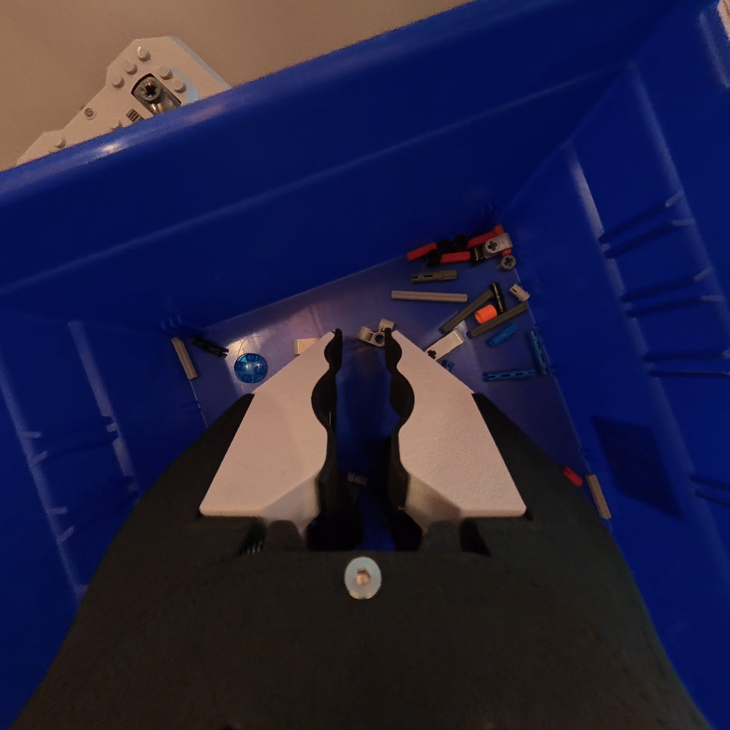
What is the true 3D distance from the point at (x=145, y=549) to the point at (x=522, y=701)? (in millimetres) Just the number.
63
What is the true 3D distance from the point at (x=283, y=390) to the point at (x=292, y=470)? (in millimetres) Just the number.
31
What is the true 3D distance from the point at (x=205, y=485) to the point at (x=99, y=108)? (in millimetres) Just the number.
173
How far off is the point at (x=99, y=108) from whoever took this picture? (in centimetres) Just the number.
13
